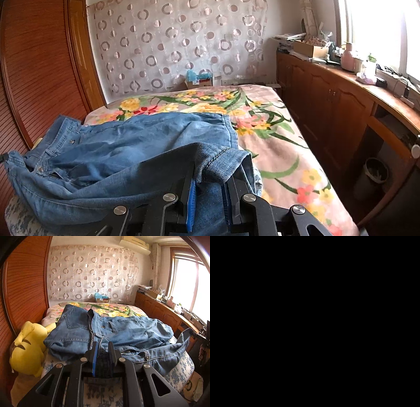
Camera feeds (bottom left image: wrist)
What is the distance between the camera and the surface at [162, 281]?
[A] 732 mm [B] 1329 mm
B

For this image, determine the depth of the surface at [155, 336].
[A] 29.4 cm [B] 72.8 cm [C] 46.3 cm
A

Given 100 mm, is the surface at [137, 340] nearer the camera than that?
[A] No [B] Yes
A

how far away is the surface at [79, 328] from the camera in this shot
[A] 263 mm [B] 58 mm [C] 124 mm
A

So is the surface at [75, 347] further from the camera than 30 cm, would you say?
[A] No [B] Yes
A

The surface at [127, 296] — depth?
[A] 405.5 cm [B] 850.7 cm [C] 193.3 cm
C

